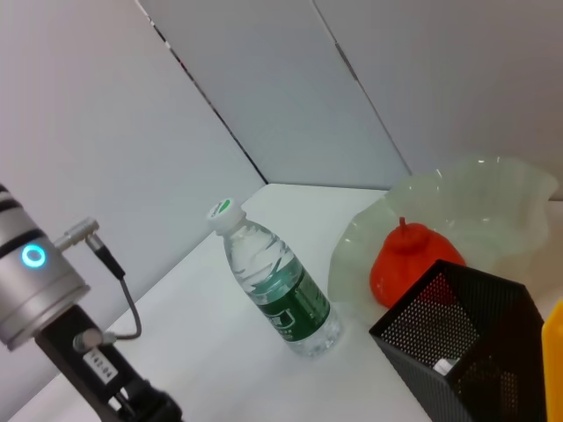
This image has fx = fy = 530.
Prompt: right or left: where does the pen holder at [473, 318] have to go to get to the bottle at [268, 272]?
Response: left

Prompt: For grasp planning: is the width of the bottle more than 12 cm? Reply YES or NO.
Response: NO

